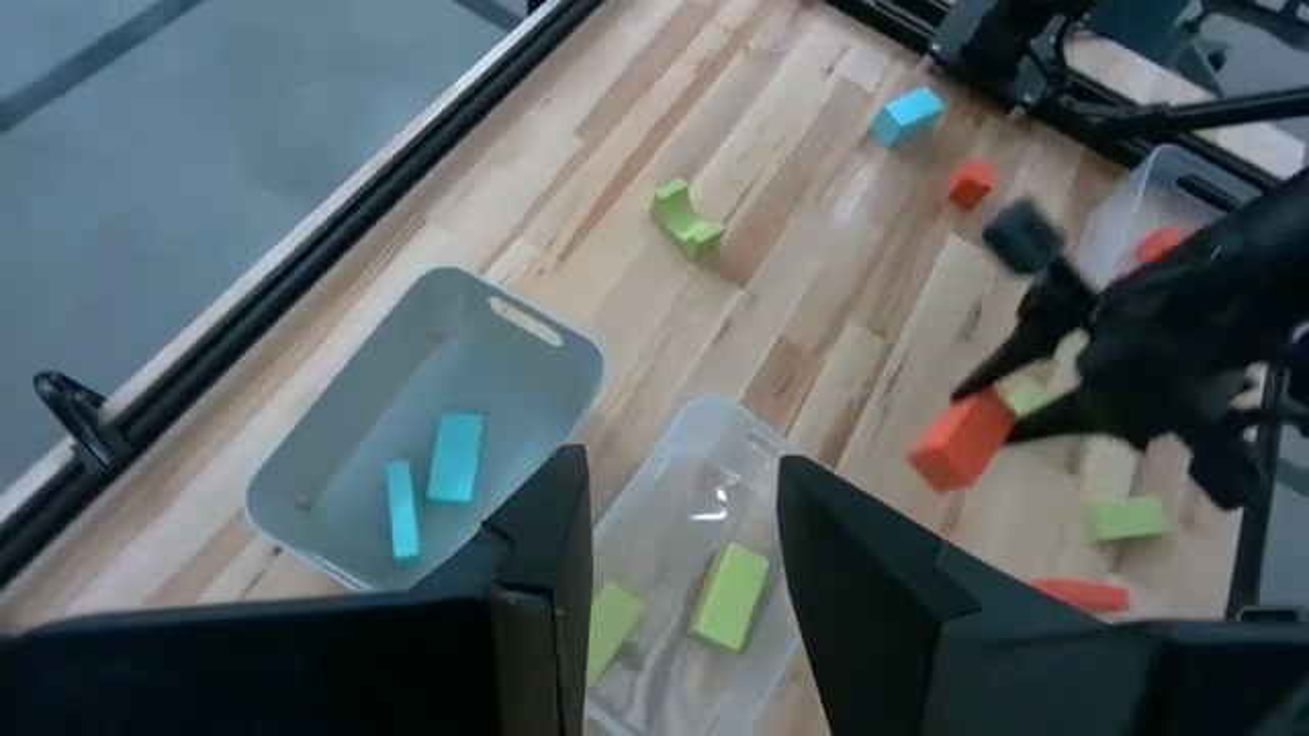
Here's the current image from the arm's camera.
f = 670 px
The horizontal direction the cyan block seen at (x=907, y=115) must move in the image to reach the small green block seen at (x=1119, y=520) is right.
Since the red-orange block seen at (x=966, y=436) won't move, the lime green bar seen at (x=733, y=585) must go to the right in the image to meet it.
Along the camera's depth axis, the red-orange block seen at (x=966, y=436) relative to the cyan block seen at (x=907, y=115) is closer.
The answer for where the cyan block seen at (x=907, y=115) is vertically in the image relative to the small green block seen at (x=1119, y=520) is up.
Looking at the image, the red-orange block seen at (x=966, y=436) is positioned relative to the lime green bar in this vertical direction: up.
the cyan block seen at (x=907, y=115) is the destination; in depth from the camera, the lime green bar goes farther
